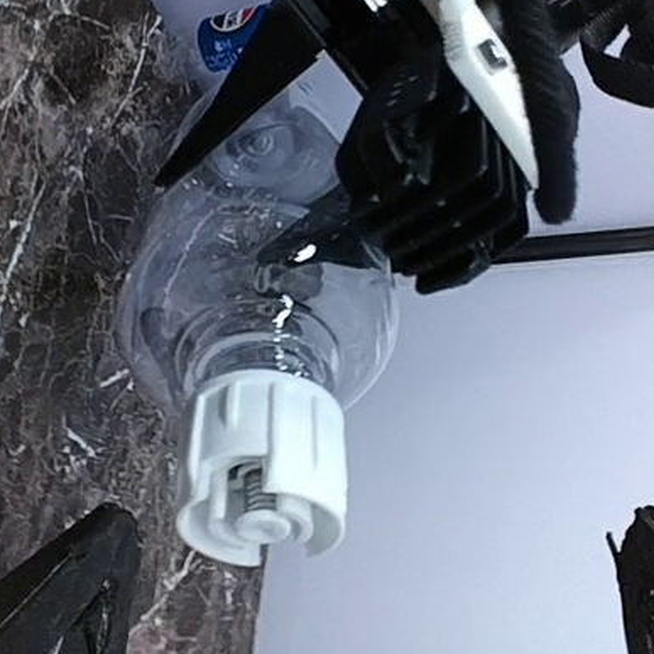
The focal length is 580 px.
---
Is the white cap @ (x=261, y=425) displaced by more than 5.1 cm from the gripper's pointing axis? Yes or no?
no
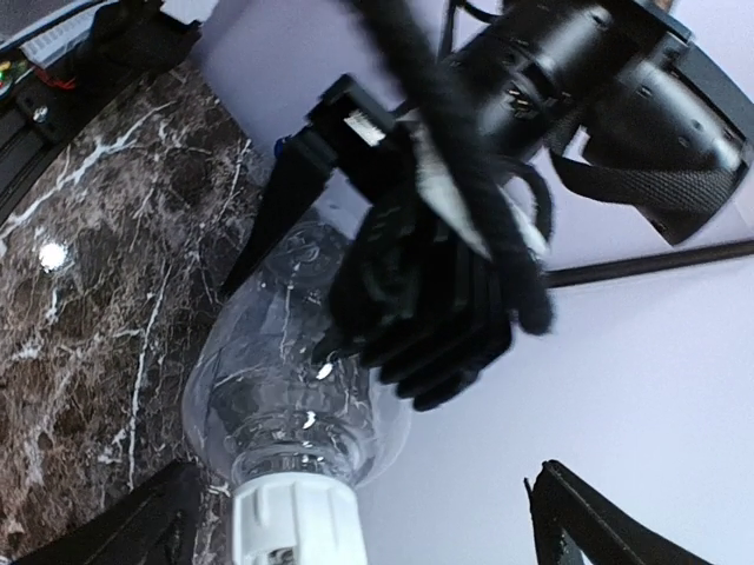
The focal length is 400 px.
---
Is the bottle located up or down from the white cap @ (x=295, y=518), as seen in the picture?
up
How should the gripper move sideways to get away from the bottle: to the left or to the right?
right
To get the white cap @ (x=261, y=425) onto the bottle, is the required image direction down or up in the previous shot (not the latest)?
up
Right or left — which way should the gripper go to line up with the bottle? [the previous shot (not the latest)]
left
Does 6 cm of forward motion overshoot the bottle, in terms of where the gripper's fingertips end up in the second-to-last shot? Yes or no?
yes
